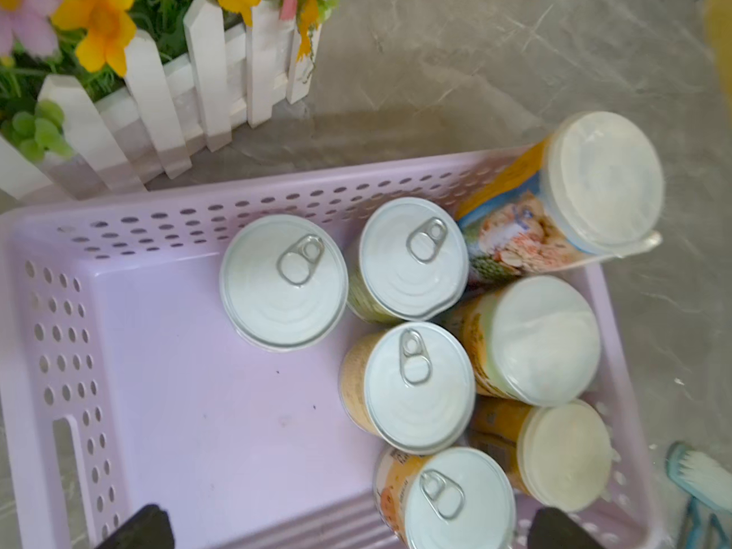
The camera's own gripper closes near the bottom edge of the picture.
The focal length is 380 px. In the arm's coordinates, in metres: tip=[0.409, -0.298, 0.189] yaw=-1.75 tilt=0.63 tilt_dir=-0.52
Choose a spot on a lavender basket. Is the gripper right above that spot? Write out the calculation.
Lavender basket: pixel (51, 336)
Going straight down, the gripper lands at: (283, 421)
Error right in the image ≈ -0.124 m
Error up in the image ≈ 0.052 m
Image right, in the arm's axes = (cos(yaw), sin(yaw)) = (cos(-1.75), sin(-1.75)) = (-0.178, -0.984)
Image up, in the arm's axes = (-sin(yaw), cos(yaw)) = (0.984, -0.178)
Move = error right × image right + error up × image up = -0.124 × (-0.178, -0.984) + 0.052 × (0.984, -0.178) = (0.073, 0.113) m
New position = tip + move = (0.409, -0.298) + (0.073, 0.113) = (0.482, -0.185) m
Length of the move = √(0.073² + 0.113²) = 0.135 m
Lined up (within 0.02 m)? 0.135 ≥ 0.02, so no
